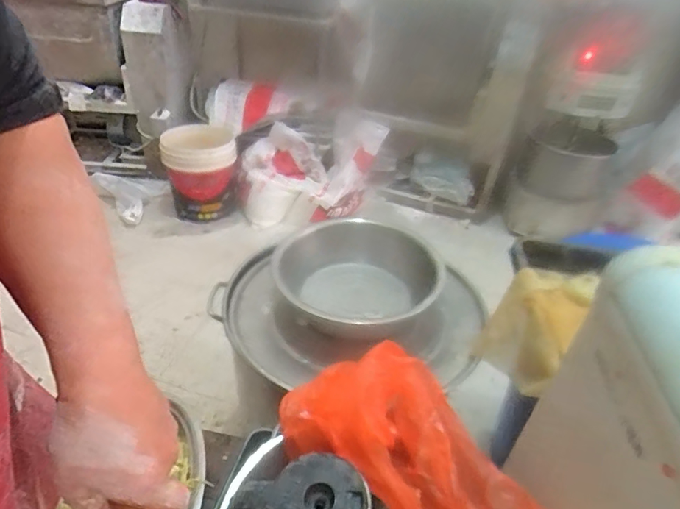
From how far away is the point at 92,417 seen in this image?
0.267 meters

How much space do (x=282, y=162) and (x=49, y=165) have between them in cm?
167.4

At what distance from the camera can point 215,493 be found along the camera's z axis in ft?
2.064

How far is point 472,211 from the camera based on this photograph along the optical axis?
192.6cm

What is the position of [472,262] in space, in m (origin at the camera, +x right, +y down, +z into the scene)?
(0.530, 0.031, 1.798)

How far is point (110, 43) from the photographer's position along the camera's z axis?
1743 millimetres

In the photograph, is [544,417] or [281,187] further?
[281,187]

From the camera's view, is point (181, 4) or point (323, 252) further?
point (181, 4)

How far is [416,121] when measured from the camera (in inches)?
74.07

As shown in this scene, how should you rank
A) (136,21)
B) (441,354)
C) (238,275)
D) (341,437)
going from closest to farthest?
(341,437) → (441,354) → (238,275) → (136,21)

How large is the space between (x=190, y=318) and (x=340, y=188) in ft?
2.506

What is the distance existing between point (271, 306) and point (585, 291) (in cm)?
58.9

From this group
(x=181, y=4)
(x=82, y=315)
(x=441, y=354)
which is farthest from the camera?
(x=181, y=4)

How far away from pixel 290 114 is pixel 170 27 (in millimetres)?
587

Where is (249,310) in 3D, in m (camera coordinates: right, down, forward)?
(-0.175, 0.109, 0.876)

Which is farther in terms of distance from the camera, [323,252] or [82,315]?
[323,252]

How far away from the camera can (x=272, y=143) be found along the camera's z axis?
1885mm

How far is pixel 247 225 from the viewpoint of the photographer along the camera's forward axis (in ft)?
5.994

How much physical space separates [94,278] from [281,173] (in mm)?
1691

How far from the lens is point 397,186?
6.996 feet

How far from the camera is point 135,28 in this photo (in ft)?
5.552

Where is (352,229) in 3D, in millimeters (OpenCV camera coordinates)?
(28, -53, 977)

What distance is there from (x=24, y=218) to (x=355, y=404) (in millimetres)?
396
